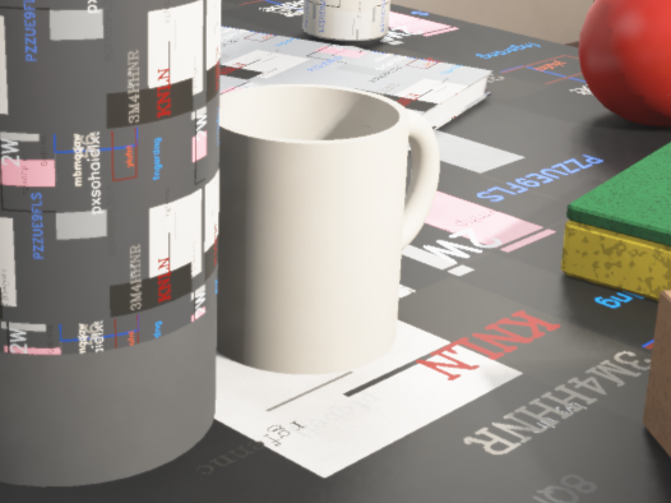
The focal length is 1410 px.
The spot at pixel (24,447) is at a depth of 380 millimeters.
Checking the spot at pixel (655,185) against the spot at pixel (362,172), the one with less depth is the spot at pixel (362,172).
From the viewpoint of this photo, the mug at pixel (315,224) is 432 millimeters away.
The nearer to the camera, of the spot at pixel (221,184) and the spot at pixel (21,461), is the spot at pixel (21,461).
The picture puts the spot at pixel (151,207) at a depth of 365 millimeters.
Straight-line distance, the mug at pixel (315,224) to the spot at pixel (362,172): 21 millimeters.
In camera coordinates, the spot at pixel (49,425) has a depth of 378 millimeters.
